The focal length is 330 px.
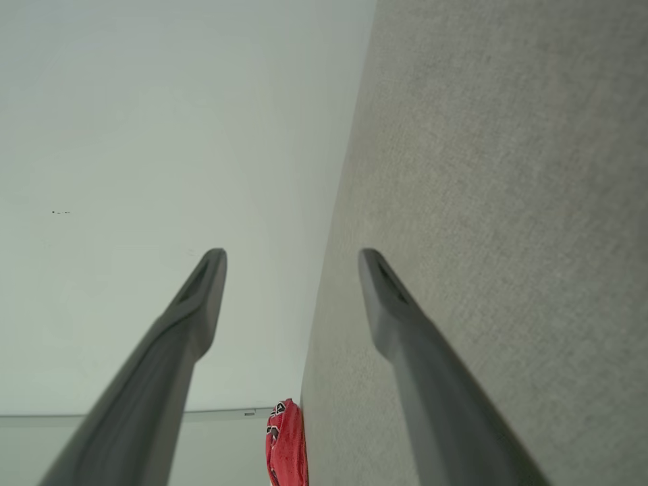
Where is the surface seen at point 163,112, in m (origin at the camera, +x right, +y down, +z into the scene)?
(-0.274, -0.224, 0.531)

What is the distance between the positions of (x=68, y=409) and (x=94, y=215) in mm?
669

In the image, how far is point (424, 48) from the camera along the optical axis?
204 mm

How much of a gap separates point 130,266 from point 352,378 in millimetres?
580

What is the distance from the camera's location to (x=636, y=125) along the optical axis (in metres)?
0.104

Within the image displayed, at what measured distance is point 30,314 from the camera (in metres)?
0.681

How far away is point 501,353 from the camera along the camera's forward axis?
0.149 meters

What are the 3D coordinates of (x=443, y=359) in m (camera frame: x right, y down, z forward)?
(0.025, 0.024, 0.071)

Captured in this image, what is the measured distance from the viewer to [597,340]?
0.115 metres

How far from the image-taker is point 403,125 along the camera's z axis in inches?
8.84

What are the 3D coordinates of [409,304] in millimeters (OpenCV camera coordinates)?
(21, 16, 86)

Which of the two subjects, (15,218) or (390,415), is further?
(15,218)

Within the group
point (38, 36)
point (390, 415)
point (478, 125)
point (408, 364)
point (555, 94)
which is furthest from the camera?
point (38, 36)

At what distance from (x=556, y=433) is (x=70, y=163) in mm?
716

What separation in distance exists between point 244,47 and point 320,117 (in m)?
0.171

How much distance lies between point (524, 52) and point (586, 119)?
4.2 cm

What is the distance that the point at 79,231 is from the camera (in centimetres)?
60.8

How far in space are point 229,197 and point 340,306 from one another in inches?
15.00

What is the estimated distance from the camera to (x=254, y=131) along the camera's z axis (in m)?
0.578

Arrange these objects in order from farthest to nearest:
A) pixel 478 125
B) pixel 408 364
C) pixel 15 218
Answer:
1. pixel 15 218
2. pixel 478 125
3. pixel 408 364

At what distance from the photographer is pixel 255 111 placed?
562 mm

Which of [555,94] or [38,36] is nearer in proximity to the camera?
[555,94]

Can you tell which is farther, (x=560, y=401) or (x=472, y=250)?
(x=472, y=250)
